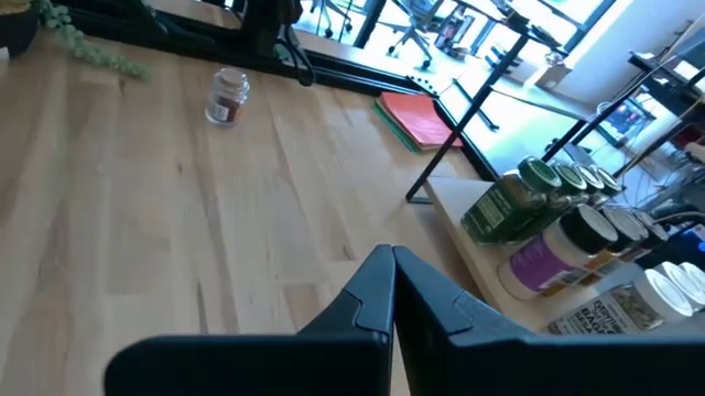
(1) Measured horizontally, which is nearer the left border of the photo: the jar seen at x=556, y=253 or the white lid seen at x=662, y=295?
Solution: the jar
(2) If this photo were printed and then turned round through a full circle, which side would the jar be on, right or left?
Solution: right
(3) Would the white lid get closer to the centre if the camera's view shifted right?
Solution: yes
